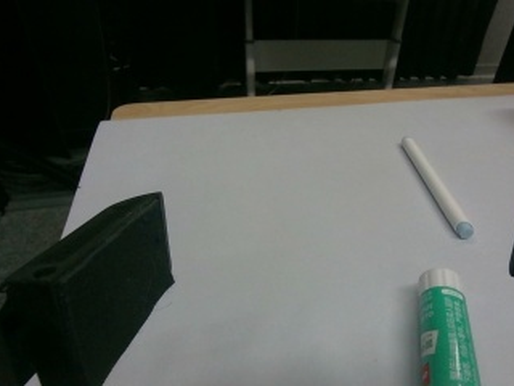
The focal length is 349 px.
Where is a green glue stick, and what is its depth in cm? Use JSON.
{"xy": [447, 330], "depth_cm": 16.8}
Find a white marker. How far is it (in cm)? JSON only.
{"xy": [436, 185], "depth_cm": 29.8}
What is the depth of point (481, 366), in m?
0.180
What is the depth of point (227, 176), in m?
0.307
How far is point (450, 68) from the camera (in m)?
2.410
